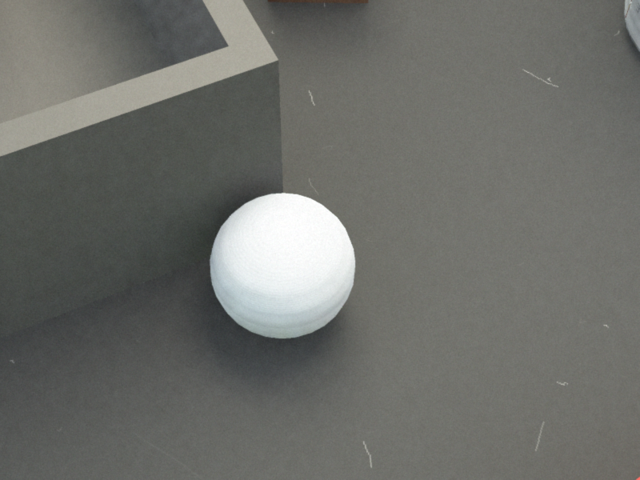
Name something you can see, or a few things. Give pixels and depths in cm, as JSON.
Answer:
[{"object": "ball", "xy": [282, 266], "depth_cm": 27.8}]

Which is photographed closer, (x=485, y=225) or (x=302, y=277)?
(x=302, y=277)

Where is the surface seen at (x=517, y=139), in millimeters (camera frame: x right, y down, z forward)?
(63, -32, 348)

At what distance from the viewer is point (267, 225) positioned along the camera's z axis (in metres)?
0.282

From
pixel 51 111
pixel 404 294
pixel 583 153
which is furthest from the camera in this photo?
pixel 583 153

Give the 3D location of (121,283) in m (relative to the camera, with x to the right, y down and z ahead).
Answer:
(-0.057, 0.013, 0.313)

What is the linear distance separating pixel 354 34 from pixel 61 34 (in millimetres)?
100

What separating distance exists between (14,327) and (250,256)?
0.251 feet

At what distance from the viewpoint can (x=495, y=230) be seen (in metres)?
0.329

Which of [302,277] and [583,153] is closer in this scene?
[302,277]

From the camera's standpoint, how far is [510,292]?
0.317m

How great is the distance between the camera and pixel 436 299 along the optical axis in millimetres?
316

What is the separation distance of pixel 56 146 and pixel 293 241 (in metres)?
0.064

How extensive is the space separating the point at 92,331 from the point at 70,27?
0.116m

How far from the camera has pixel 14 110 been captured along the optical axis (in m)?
0.348

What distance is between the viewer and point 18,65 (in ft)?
1.177

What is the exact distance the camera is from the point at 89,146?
260 millimetres

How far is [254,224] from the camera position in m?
0.283
